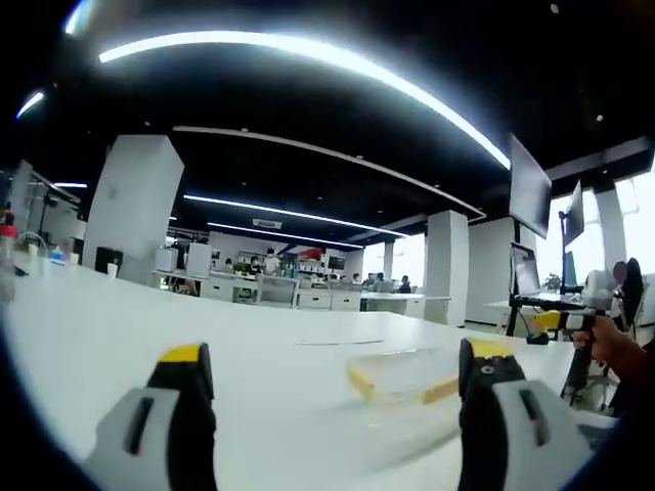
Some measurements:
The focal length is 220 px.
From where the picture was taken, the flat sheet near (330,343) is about 0.60 metres away.
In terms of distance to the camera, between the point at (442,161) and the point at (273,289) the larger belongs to the point at (442,161).
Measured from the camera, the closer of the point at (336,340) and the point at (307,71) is the point at (336,340).
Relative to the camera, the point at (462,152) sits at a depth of 2.50 metres.
